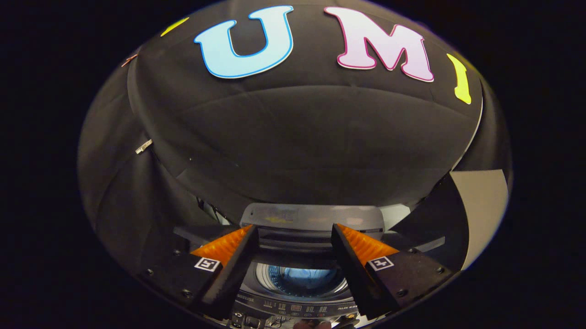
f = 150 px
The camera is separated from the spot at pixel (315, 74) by 338 millimeters.
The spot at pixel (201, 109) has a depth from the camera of 433 millimeters.
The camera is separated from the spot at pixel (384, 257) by 69 millimeters.
